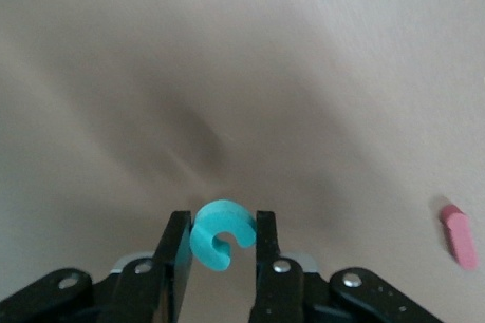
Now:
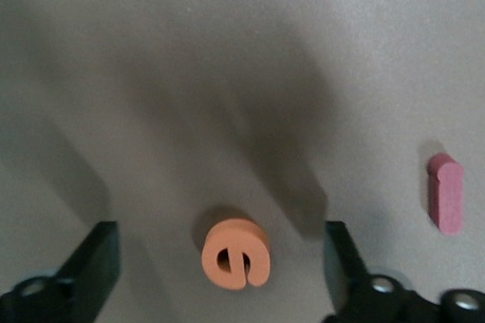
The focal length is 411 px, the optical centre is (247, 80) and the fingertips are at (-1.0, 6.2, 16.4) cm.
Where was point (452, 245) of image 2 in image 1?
[473, 277]
